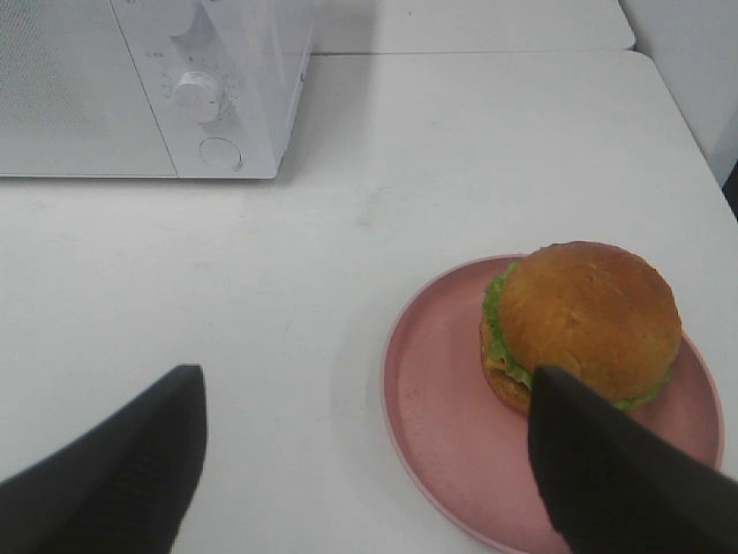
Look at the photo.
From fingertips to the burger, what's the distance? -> ~22.8 cm
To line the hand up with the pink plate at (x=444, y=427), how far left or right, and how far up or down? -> right: 5.3 cm; down: 16.8 cm
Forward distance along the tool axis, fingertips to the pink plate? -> ~21.0 cm
